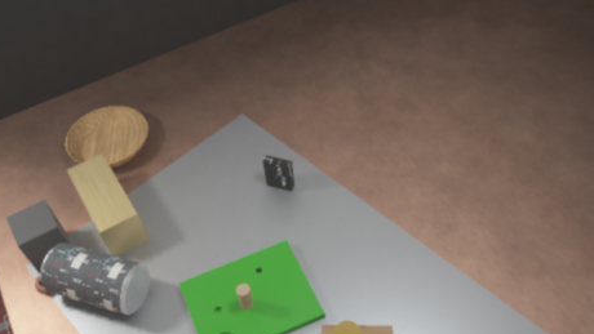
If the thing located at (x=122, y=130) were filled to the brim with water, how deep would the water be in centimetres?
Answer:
2.4
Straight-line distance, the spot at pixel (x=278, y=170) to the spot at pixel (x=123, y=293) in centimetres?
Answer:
26.8
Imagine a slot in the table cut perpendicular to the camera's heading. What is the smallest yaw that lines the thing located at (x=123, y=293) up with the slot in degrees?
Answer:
18
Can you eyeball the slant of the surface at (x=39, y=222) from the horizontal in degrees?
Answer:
0
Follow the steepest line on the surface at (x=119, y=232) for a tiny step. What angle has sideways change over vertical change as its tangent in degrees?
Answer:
0
